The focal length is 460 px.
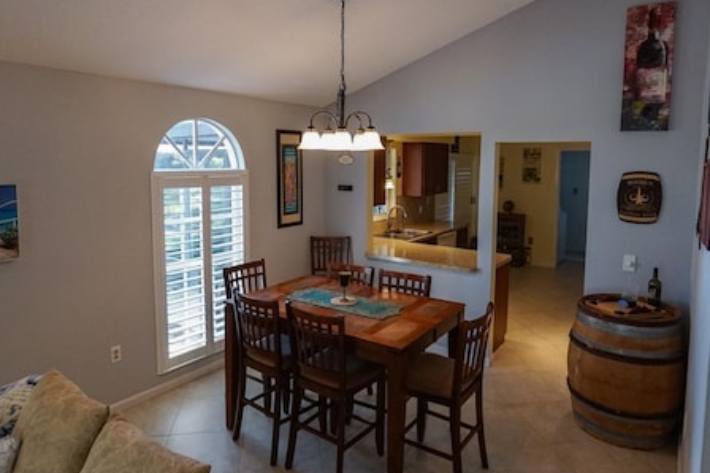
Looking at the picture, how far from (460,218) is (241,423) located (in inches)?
199

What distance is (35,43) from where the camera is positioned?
254 centimetres

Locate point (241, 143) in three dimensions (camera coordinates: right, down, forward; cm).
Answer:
(-105, -87, 422)

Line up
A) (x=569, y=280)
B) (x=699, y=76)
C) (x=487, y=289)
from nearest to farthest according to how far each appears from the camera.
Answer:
1. (x=699, y=76)
2. (x=487, y=289)
3. (x=569, y=280)

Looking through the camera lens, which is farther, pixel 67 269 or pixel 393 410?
pixel 67 269

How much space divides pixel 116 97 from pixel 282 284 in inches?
72.0

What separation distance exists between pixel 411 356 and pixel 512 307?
3.68 meters

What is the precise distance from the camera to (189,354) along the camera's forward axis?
4042 millimetres

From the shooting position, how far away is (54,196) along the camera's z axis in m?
2.98

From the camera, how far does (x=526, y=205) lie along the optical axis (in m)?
7.93

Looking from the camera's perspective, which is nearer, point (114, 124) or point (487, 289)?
point (114, 124)

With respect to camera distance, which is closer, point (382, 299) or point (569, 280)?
point (382, 299)

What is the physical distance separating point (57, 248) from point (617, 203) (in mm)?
4023

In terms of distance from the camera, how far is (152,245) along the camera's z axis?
362 cm

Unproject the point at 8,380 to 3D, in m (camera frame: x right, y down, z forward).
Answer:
(-2.11, 0.86, 2.89)

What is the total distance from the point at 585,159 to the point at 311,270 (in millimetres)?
5971

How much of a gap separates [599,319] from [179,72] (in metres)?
3.43

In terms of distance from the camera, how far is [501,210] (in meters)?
8.03

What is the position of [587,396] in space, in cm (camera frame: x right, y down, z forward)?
(157, 107, 320)

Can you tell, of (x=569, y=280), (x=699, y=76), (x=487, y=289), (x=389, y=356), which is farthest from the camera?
(x=569, y=280)

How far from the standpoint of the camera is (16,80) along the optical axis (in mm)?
2711

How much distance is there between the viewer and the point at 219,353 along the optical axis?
170 inches

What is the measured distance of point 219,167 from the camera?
413 cm
